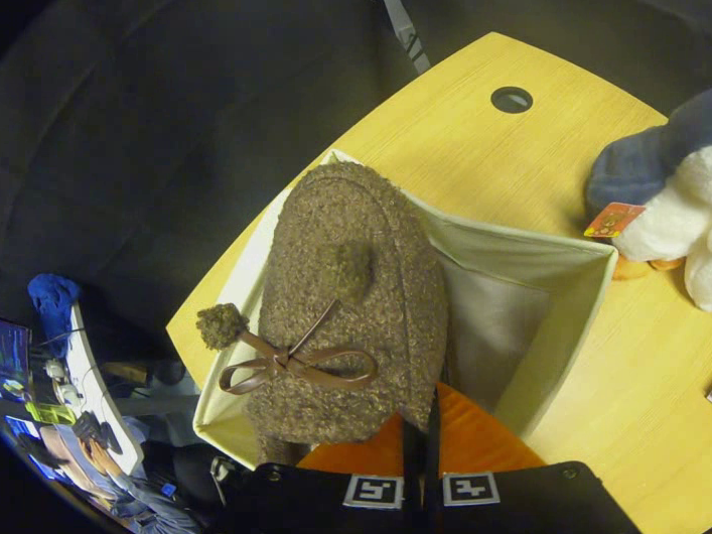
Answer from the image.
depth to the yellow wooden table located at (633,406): 0.216m
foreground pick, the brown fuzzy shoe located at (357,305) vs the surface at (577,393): the brown fuzzy shoe located at (357,305)
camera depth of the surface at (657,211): 0.168m
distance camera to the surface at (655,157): 0.155m
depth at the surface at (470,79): 0.393m
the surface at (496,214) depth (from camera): 0.330m
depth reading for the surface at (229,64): 0.498m
